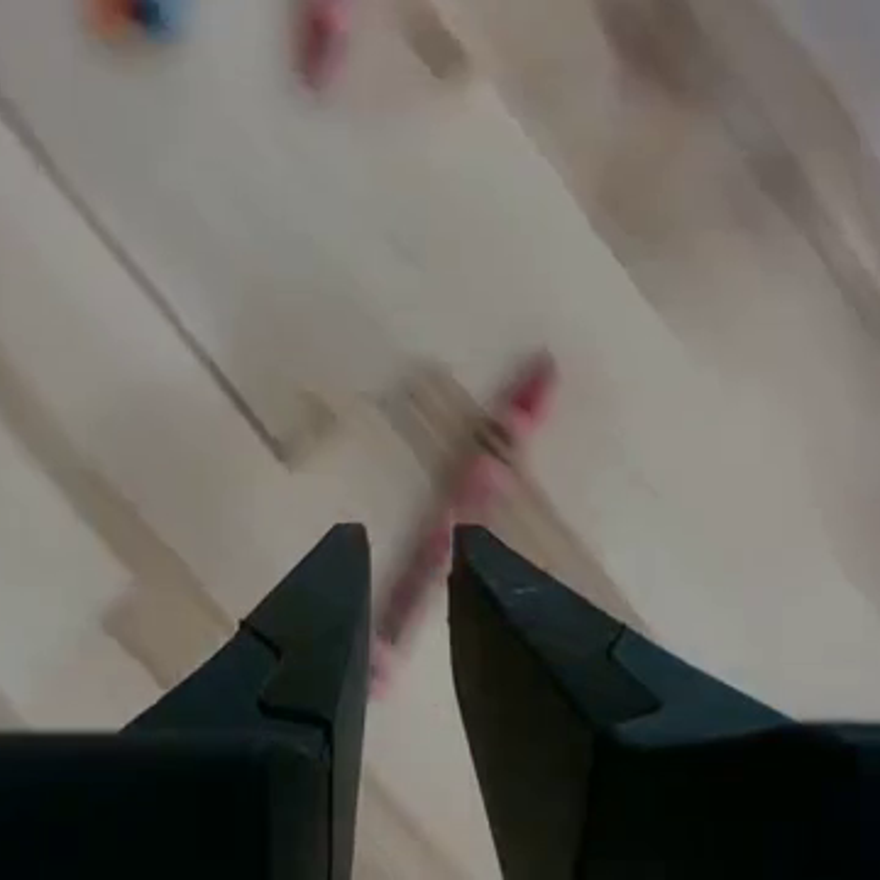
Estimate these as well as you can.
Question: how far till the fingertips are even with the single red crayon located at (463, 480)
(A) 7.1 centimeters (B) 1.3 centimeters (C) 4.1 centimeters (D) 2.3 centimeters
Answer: A

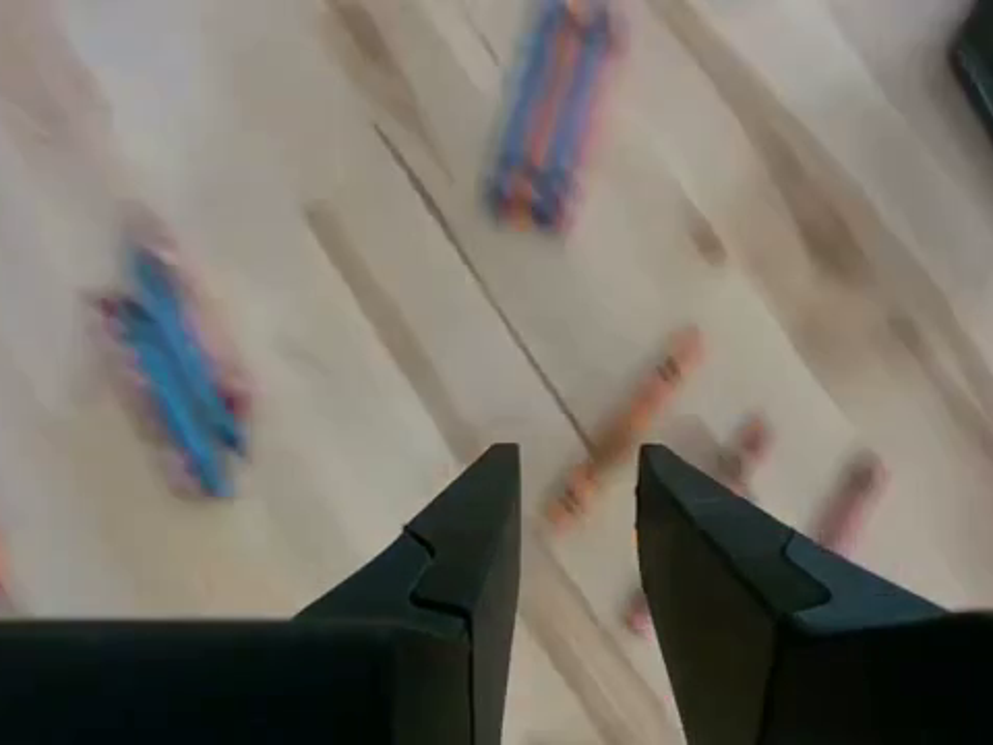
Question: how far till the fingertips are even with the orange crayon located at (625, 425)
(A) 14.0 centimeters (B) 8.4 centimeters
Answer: A

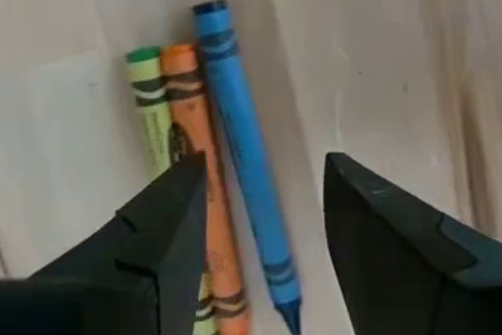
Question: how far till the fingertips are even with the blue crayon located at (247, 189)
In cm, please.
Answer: 0.9 centimeters

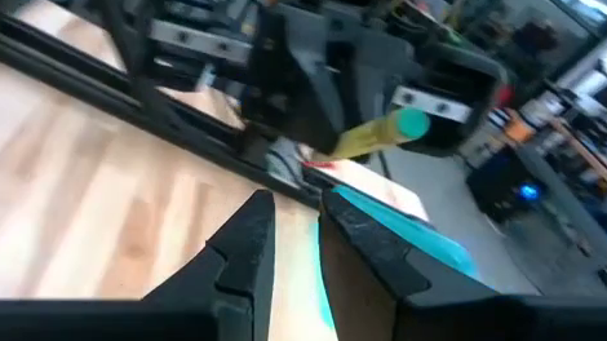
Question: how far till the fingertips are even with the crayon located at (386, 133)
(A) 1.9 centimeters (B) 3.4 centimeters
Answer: B

